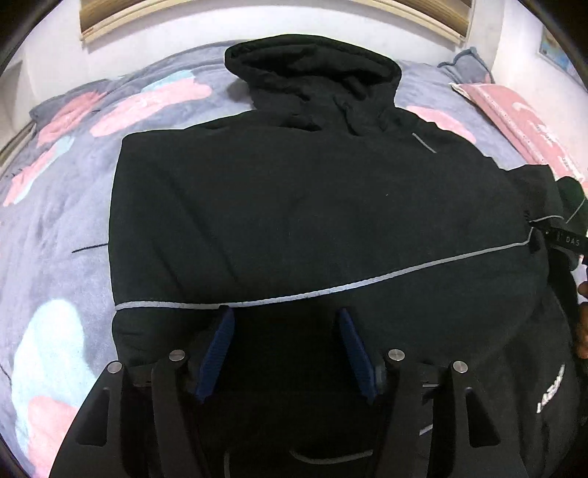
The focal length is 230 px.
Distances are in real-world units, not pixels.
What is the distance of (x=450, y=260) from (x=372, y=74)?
32.9 centimetres

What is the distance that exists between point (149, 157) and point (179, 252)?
8.8 cm

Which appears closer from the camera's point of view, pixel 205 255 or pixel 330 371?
pixel 330 371

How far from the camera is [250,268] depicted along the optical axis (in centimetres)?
12.6

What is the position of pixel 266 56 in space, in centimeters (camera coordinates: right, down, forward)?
(-3.7, -29.9, 25.6)

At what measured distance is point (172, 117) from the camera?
0.27 metres

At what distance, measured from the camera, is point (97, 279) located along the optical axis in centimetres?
13.2

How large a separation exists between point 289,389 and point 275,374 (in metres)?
0.01

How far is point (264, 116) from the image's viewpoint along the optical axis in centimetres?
19.6

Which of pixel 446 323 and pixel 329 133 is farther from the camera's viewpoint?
pixel 329 133

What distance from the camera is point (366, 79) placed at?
0.29 meters

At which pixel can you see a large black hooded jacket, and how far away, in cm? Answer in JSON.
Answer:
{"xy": [301, 205], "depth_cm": 14.5}

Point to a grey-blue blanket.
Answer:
(66, 205)

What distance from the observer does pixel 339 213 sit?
0.15 m

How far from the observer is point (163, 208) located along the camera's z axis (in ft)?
0.43

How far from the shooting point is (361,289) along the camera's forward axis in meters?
0.13

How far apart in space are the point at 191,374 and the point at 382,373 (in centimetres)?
6.3

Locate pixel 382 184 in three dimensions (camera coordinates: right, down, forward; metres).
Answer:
(0.072, -0.051, 0.162)

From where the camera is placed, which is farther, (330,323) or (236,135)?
(236,135)
